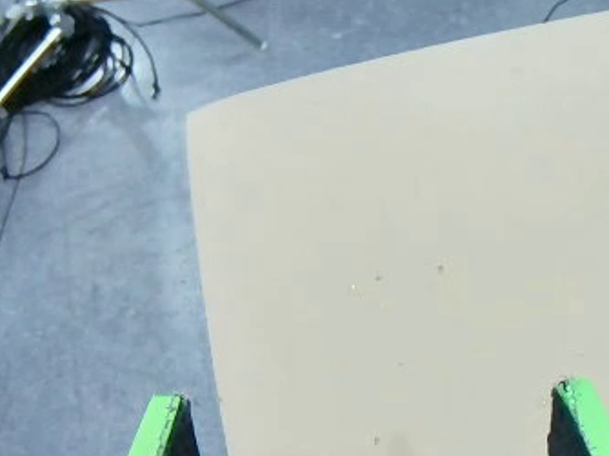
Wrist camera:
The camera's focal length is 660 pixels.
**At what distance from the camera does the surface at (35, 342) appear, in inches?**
56.8 inches from the camera.

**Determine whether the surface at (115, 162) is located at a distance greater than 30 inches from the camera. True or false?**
True.

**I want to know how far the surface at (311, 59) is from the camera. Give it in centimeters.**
Looks like 152.8 centimeters.

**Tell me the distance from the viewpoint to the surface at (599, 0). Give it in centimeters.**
140.9 centimeters or so.

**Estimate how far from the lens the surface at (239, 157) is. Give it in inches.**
The surface at (239, 157) sits about 15.9 inches away.

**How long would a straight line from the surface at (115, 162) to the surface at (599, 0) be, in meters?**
Around 1.236 meters, point to point.

